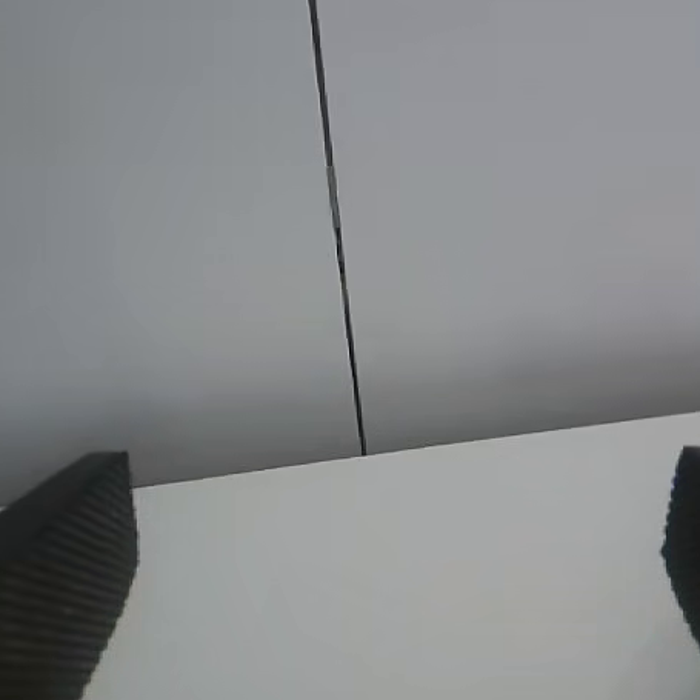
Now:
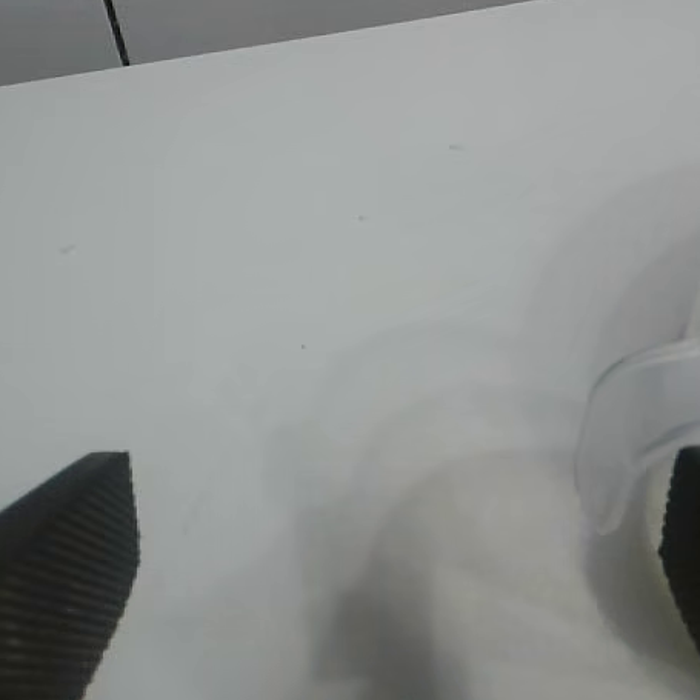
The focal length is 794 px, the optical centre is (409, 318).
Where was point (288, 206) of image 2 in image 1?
[467, 595]
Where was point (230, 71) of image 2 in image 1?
[432, 464]
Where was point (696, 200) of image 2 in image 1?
out of view
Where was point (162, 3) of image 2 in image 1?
[387, 385]
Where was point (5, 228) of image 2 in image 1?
[305, 588]
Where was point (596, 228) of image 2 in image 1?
[657, 644]
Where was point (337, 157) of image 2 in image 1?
[498, 555]
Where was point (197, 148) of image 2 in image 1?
[413, 534]
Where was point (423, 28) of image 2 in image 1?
[560, 437]
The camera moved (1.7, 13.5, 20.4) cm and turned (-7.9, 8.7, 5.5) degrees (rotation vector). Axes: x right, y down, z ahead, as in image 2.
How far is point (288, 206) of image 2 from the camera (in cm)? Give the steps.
Match in image 1: (467, 595)
Lens distortion: small
With the camera's turn undone = (467, 595) rotated by (7.9, -8.7, -5.5) degrees = (366, 476)
Disparity in y = 476 - 206 = 270 px
Pixels from centre = 476 - 318 = 158 px
Depth = (focal length × move down - pixels from centre × move ahead) / disparity = (794 × 13.5 - 158 × 20.4) / 270 = (10719 - 3223.2) / 270 = 7495.8 / 270 = 27.8 cm
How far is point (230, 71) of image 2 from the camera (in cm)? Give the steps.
Match in image 1: (432, 464)
Lens distortion: small
With the camera's turn undone = (432, 464) rotated by (7.9, -8.7, -5.5) degrees = (320, 356)
Disparity in y = 356 - 71 = 285 px
Pixels from centre = 356 - 318 = 38 px
Depth = (focal length × move down - pixels from centre × move ahead) / disparity = (794 × 13.5 - 38 × 20.4) / 285 = (10719 - 775.2) / 285 = 9943.8 / 285 = 34.9 cm
